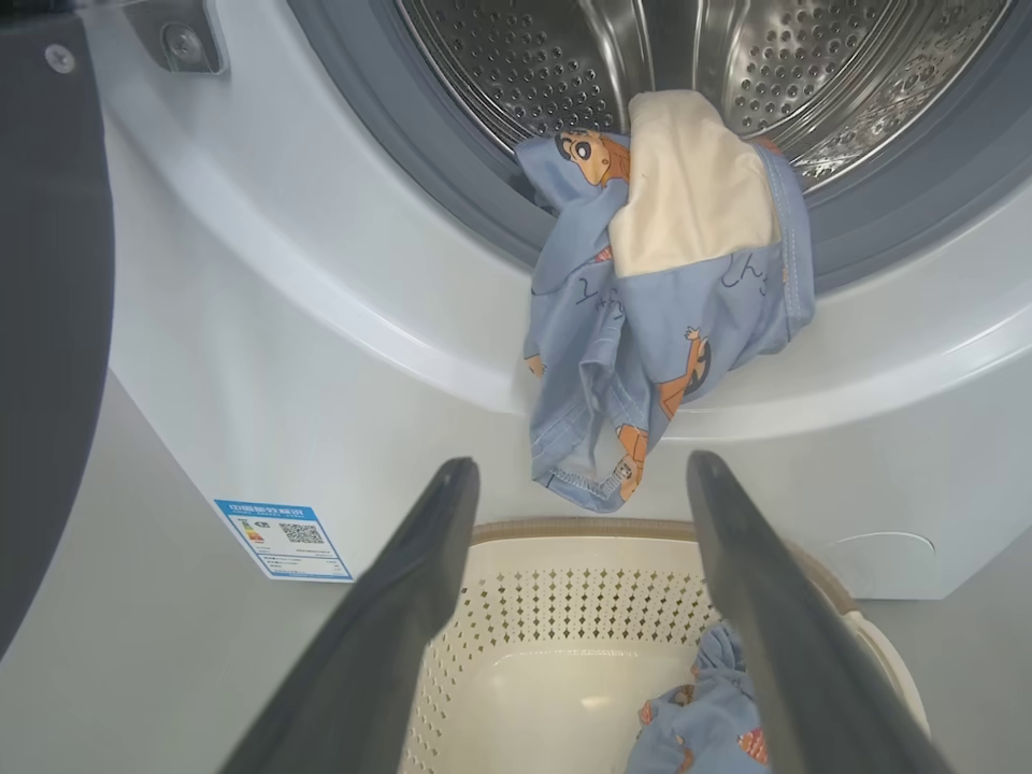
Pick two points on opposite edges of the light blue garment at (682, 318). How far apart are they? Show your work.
Actual span: about 12.5 cm
Edge pixels: (530, 323), (812, 314)
Span in pixels = sqrt((812 - 530)^2 + (323 - 314)^2) = 282 px
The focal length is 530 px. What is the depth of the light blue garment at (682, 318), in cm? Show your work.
Distance = focal length * actual span / span in pixels = 530 * 12.5 / 282 = 23.5 cm
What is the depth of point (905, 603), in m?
0.466
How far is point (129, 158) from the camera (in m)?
0.194
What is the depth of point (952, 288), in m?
0.253
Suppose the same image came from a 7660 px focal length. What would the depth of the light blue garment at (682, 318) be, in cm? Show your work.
Distance = focal length * actual span / span in pixels = 7660 * 12.5 / 282 = 339.5 cm
